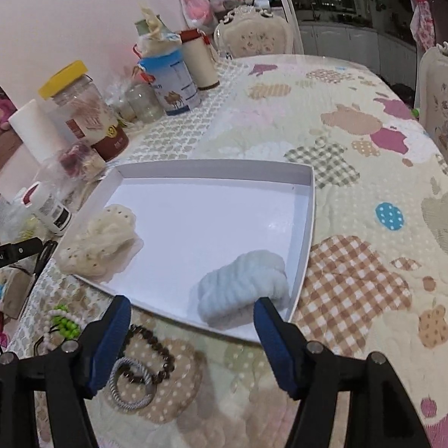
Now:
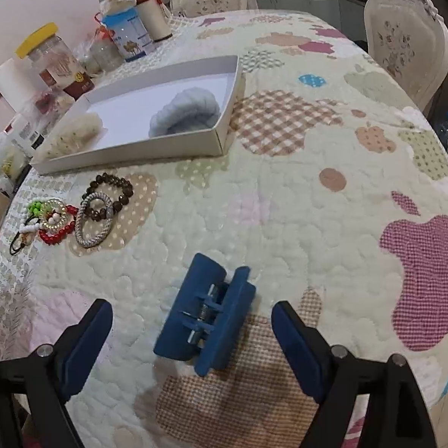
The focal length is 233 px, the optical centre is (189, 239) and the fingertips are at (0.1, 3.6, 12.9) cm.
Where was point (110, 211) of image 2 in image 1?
[148, 384]
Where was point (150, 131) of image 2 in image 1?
[202, 312]
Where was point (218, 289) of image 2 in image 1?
out of view
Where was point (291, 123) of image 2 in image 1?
[360, 306]
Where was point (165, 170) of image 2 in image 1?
[213, 349]
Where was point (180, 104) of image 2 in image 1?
[241, 293]
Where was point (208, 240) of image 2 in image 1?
out of view
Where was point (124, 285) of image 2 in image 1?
out of view
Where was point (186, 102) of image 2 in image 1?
[249, 290]
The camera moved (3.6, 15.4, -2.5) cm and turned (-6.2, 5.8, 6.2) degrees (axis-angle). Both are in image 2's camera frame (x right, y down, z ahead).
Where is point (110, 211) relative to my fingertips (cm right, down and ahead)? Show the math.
In image 1: (148, 384)
Lens distortion: too large to triangulate
Depth by eye ≈ 22.4 cm
Right of the camera ≈ -8.0 cm
Down from the camera ≈ -2.8 cm
From the fingertips = (right, down, depth) - fingertips = (-8.0, -2.8, 22.4) - (0.1, 3.6, 12.9) = (-8.1, -6.4, 9.5) cm
Is that point where the fingertips would close? no
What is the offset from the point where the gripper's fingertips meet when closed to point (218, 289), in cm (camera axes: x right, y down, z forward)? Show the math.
In image 1: out of view, so can't triangulate
Depth by eye ≈ 13.7 cm
Right of the camera = (x - centre x) × depth / focal length = (218 - 189) × 13.7 / 233 = 1.7 cm
Down from the camera = (y - centre y) × depth / focal length = (289 - 239) × 13.7 / 233 = 2.9 cm
From the fingertips = (right, down, depth) - fingertips = (1.7, 2.9, 13.7) - (0.1, 3.6, 12.9) = (1.6, -0.7, 0.8) cm
Is that point where the fingertips would close? maybe
